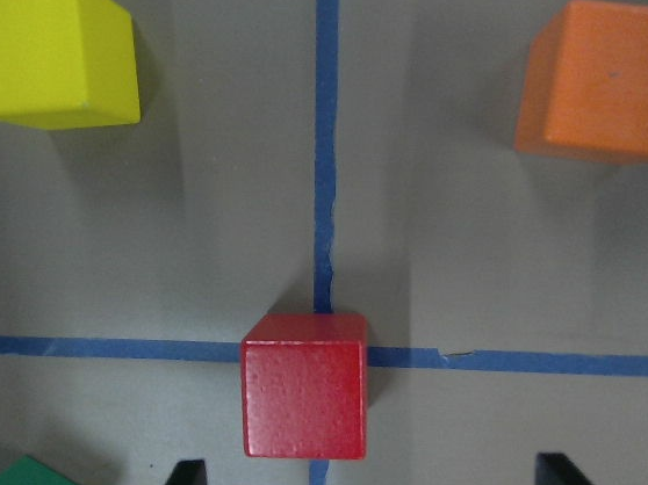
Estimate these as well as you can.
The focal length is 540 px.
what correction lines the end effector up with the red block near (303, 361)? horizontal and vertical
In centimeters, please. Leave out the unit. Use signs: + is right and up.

-2.2, 2.0

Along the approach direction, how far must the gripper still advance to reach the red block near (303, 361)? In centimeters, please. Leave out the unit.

5.2

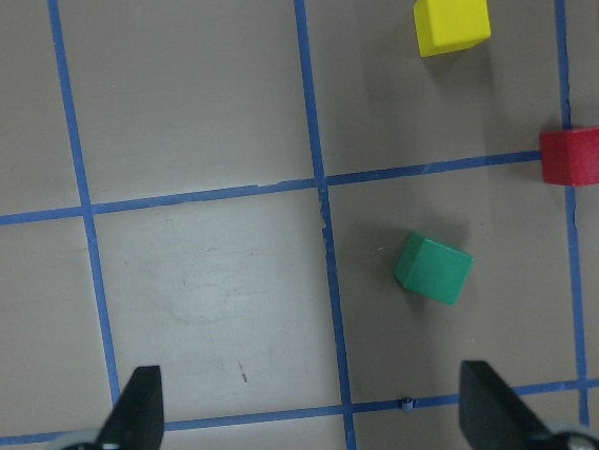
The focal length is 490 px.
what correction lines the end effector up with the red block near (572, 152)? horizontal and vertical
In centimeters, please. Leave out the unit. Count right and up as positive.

25.3, 7.0

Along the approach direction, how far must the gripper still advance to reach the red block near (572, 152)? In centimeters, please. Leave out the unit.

27.3

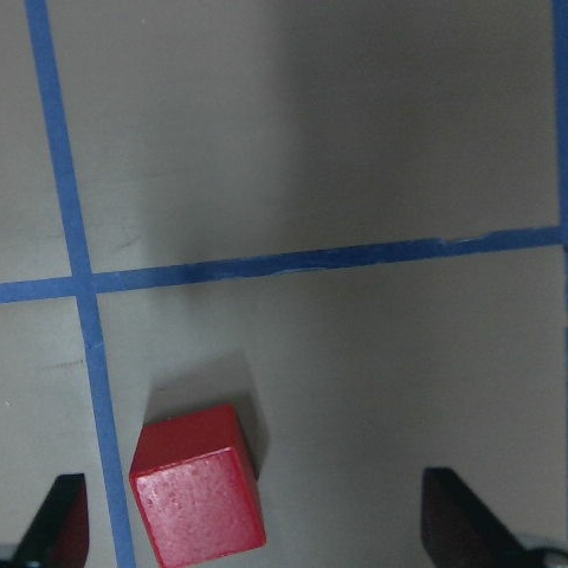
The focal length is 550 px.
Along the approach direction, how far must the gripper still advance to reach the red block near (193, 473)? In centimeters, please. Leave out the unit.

6.5

